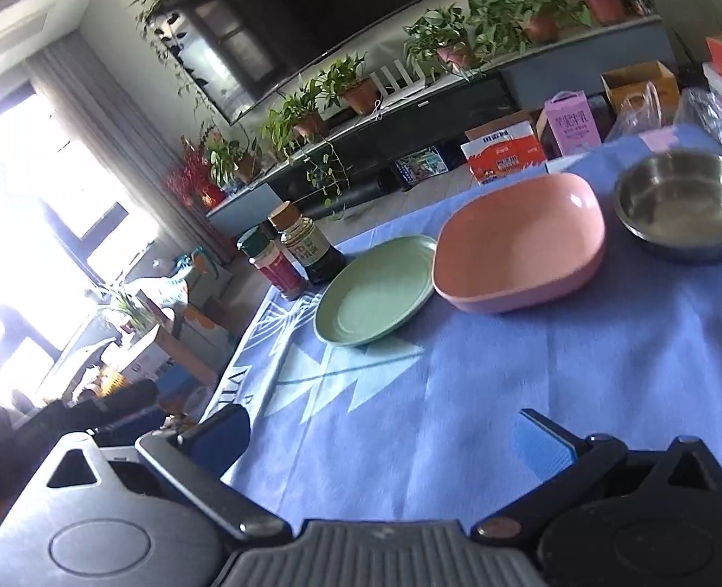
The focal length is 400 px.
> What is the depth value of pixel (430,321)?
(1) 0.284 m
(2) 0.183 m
(1) 0.284 m
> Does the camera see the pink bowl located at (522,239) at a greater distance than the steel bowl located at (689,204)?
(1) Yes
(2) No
(1) Yes
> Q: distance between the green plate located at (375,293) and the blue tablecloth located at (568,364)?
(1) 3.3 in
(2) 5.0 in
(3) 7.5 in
(3) 7.5 in
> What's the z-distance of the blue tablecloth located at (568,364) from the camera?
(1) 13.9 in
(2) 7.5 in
(2) 7.5 in
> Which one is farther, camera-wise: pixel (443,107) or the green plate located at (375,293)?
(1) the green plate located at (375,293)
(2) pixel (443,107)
(2) pixel (443,107)
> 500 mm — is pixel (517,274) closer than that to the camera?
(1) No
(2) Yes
(2) Yes
